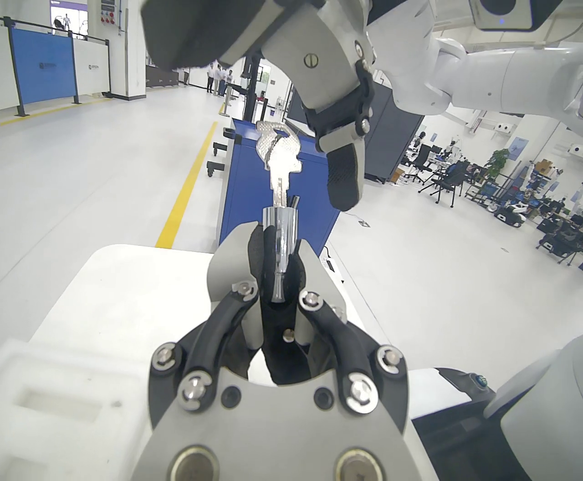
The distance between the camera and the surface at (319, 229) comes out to 1.3 m.
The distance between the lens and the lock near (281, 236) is 0.1 m.
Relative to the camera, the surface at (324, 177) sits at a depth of 1.1 m.
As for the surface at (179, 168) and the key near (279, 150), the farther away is the surface at (179, 168).
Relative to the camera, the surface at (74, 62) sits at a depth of 3.2 m.
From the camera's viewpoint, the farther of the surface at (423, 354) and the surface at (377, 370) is the surface at (423, 354).
